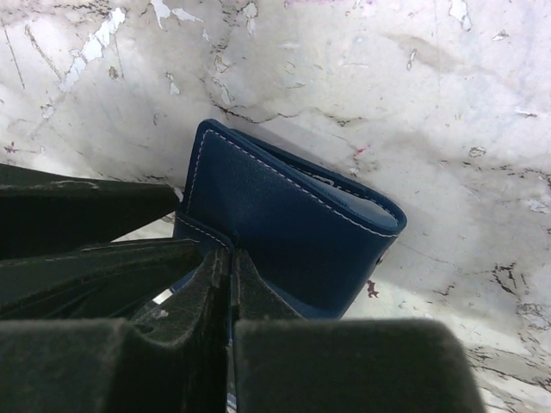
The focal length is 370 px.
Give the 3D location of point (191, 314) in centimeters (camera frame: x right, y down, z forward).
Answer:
(-1.8, 2.4, 8.1)

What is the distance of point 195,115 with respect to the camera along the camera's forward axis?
14.4cm

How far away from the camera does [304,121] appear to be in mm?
127

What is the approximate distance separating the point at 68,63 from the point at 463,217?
0.168m

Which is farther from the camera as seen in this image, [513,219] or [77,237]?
[77,237]

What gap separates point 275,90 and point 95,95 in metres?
0.089

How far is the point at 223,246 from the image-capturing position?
0.476 feet

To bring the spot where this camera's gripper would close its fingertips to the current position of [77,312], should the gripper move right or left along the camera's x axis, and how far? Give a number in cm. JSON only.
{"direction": "left", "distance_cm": 4.5}

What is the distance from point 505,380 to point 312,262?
90 mm

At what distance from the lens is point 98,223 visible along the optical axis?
0.137m

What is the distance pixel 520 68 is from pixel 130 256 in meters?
0.119

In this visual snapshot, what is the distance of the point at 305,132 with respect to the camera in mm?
129

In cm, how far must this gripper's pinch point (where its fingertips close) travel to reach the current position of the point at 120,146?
7.8

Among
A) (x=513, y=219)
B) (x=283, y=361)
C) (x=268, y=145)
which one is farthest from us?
(x=268, y=145)

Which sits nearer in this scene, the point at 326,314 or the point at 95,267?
the point at 95,267

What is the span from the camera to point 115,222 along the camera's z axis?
0.465 feet

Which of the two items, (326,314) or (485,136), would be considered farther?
(326,314)

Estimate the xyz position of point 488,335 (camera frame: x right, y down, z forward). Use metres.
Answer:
(0.078, 0.047, 0.142)

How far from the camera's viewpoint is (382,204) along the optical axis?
0.424ft

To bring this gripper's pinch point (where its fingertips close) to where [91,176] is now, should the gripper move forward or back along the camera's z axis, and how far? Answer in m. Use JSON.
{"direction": "forward", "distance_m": 0.045}

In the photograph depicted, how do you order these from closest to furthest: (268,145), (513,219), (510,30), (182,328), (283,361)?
1. (283,361)
2. (182,328)
3. (510,30)
4. (513,219)
5. (268,145)

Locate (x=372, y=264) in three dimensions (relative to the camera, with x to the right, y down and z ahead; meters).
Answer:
(0.032, 0.019, 0.127)

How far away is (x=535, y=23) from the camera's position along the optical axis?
91 millimetres

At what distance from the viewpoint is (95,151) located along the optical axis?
18.1cm

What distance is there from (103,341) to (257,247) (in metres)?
0.112

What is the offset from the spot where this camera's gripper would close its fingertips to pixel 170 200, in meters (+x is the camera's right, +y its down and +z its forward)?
(-0.026, -0.022, 0.001)
